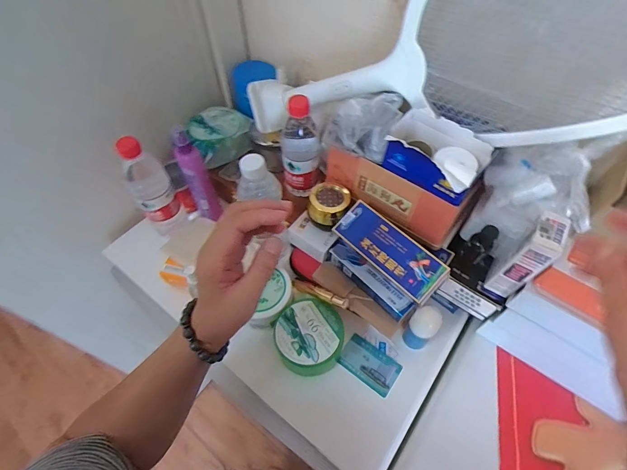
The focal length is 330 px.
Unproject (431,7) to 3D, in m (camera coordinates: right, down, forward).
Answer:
(0.131, -0.253, 0.370)

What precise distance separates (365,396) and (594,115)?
42.7 cm

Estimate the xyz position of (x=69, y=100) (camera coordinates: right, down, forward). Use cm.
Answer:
(-20.7, -11.4, 28.4)

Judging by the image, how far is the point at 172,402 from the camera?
0.349 m

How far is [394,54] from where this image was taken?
417mm

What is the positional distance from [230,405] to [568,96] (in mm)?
1467

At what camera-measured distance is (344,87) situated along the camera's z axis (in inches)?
18.32

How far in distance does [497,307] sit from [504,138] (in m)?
0.227

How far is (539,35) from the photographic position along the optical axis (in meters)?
0.332

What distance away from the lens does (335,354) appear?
45.2 cm

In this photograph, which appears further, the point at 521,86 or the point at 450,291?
the point at 450,291

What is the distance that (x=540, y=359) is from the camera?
19.31 inches

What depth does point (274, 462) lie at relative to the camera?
122.4cm

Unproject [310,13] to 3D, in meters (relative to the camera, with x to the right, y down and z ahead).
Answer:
(-0.004, -0.351, 0.531)

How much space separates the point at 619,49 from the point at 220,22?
0.551m

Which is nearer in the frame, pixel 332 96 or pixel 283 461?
pixel 332 96

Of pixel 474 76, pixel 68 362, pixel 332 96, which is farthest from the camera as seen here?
pixel 68 362

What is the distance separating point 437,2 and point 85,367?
1.835m

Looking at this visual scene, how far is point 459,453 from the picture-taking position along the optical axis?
0.441 metres

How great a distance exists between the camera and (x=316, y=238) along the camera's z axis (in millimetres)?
515

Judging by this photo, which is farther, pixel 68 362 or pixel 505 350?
pixel 68 362

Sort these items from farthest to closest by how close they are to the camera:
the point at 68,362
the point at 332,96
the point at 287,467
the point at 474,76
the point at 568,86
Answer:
1. the point at 68,362
2. the point at 287,467
3. the point at 332,96
4. the point at 474,76
5. the point at 568,86

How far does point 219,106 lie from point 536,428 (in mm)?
748
